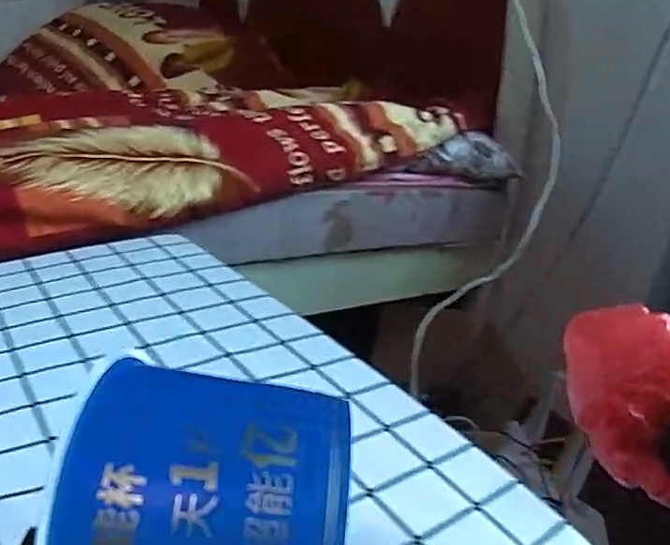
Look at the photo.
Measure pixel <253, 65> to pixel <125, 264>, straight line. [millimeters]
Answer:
1099
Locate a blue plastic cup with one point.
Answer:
<205, 518>
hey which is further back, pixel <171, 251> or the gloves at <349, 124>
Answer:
Not in view.
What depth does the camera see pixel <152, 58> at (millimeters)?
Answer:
1359
